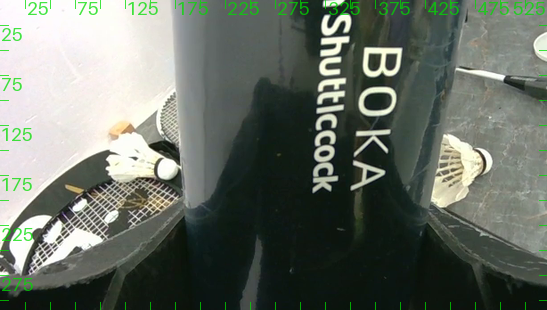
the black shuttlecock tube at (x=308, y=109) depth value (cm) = 7.2
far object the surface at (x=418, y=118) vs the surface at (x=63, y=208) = surface at (x=63, y=208)
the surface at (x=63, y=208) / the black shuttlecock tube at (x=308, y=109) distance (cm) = 56.7
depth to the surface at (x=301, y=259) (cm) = 8.4
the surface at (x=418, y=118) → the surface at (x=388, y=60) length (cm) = 1.5
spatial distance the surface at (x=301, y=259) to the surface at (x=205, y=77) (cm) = 4.3
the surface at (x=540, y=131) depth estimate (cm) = 36.6
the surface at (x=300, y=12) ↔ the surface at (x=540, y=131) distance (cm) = 40.2
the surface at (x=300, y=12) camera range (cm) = 6.6
